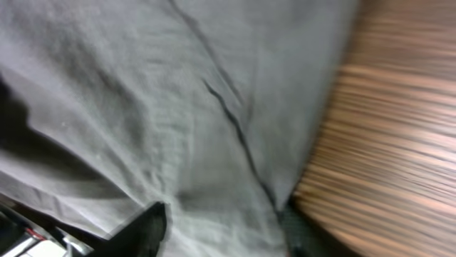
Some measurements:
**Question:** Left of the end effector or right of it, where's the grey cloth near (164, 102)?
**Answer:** left

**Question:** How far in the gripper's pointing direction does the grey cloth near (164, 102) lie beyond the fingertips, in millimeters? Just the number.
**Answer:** 13

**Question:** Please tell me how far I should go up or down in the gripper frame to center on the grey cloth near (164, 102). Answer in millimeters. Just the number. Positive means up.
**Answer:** 43

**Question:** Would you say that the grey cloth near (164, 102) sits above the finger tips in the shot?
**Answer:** yes

